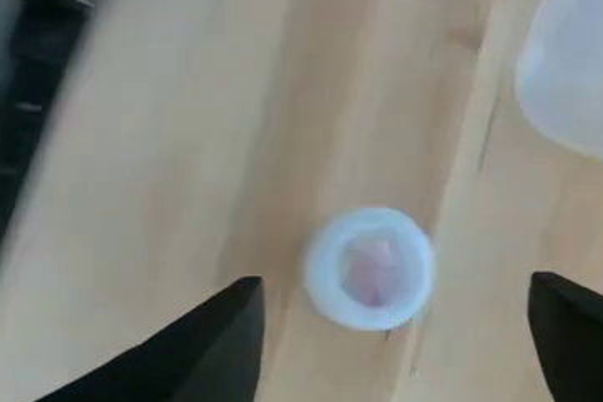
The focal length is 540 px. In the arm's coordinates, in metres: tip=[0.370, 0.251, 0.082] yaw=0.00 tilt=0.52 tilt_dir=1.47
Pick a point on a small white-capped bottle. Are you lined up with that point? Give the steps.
Small white-capped bottle: at (369, 268)
Where the gripper would land: (378, 302)
Gap right in the image ≈ -0.002 m
Gap up in the image ≈ 0.011 m
Image right, in the arm's axes = (cos(yaw), sin(yaw)) = (cos(0.00), sin(0.00)) = (1.000, 0.000)
Image up, in the arm's axes = (-sin(yaw), cos(yaw)) = (0.000, 1.000)
Move = gap right * image right + gap up * image up = -0.002 * (1.000, 0.000) + 0.011 * (0.000, 1.000) = (-0.002, 0.011) m
Goal = tip + move = (0.370, 0.251) + (-0.002, 0.011) = (0.368, 0.262) m
Distance to move = sqrt((-0.002)^2 + 0.011^2) = 0.011 m
Lined up (within 0.02 m)? 0.011 < 0.02, so yes
